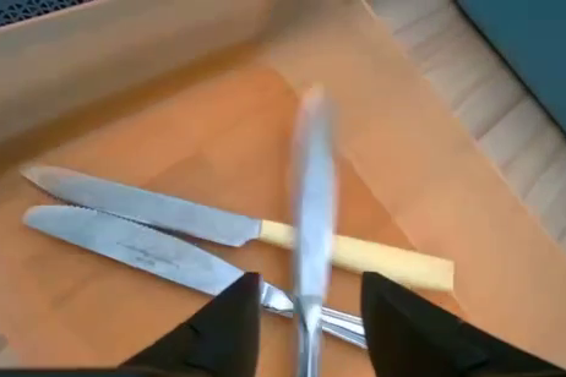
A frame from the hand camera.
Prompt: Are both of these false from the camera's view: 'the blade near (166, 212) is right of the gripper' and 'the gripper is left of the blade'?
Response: yes

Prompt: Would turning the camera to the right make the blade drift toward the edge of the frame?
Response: yes

